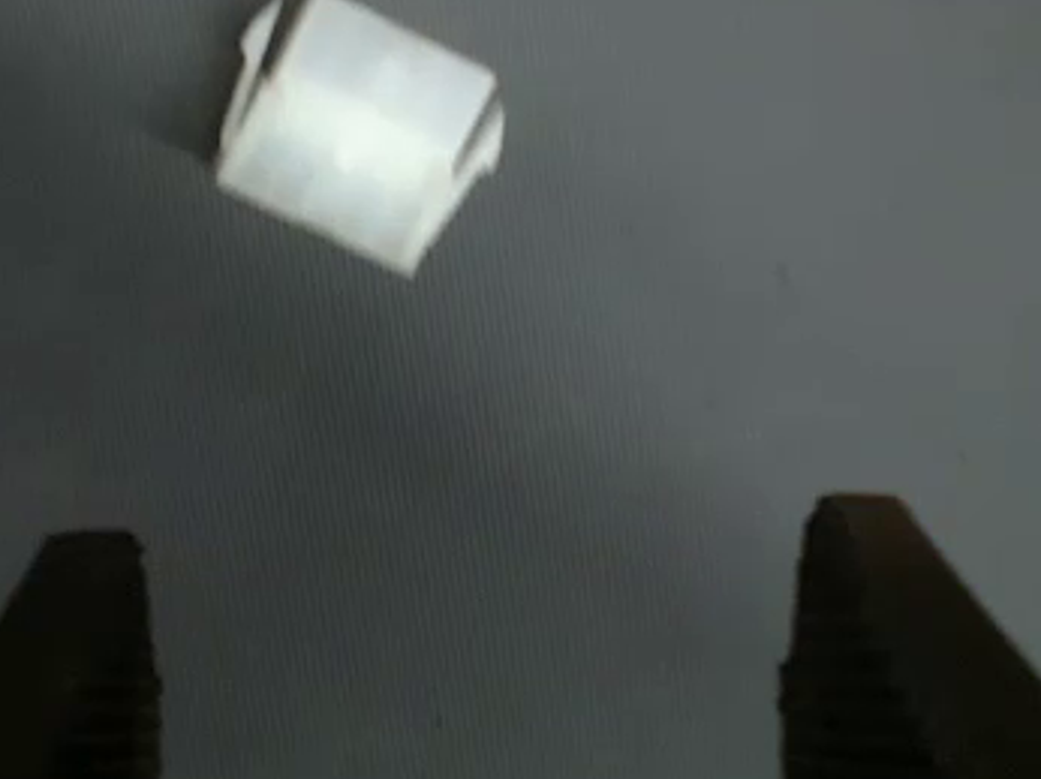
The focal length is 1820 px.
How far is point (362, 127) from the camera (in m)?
0.212
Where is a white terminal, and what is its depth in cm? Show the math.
Pixel: (353, 127)
Opposite edges: (239, 70), (470, 186)
Span in the image = √((470 - 239)² + (186 - 70)²) = 258 px
Actual span ≈ 3.0 cm
Distance from the camera = focal length · actual span / span in the image = 1820 · 3.0 / 258 = 21.2 cm
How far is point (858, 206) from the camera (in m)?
0.226
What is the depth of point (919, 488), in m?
0.232
